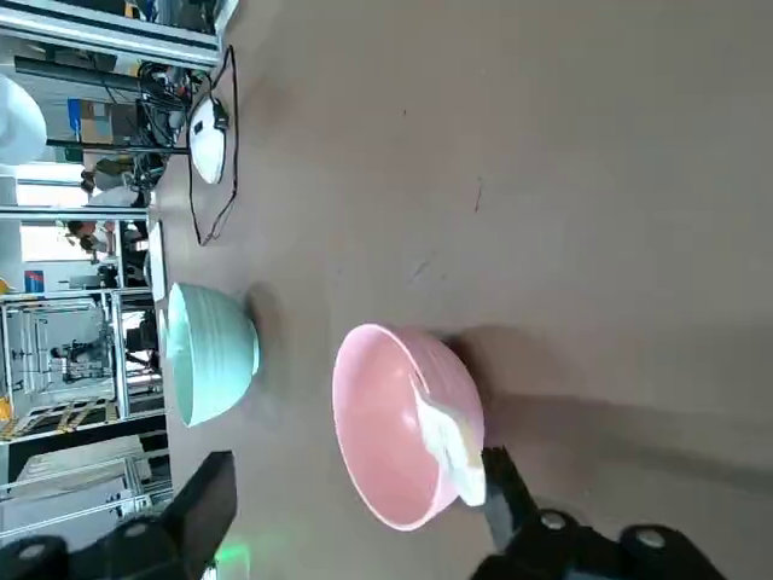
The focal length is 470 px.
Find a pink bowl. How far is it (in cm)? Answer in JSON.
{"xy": [399, 480], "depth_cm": 29.7}
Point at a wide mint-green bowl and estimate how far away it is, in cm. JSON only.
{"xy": [213, 353], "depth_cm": 57.9}
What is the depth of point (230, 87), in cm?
69.1
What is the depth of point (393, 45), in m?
0.336
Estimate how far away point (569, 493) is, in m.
0.233
